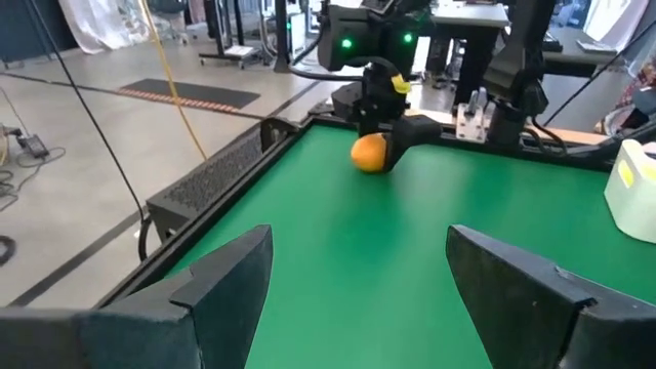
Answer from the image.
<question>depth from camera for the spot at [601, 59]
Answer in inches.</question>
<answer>38.2 in.</answer>
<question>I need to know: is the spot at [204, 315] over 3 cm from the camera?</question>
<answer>Yep.</answer>
